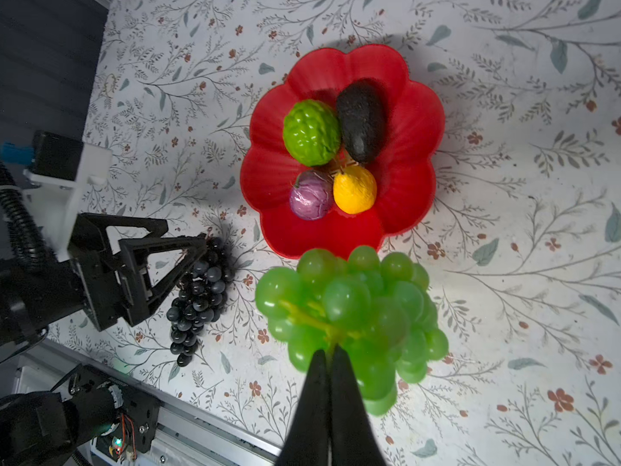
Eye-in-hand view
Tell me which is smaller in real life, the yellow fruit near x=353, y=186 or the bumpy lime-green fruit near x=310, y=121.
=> yellow fruit
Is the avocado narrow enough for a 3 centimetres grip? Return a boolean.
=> False
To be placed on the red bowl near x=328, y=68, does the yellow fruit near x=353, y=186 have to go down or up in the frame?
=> up
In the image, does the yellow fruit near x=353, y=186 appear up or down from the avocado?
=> down
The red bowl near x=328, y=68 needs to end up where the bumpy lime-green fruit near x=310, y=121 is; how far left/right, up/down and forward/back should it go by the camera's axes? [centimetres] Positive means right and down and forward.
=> (-1.9, 7.5, -3.9)
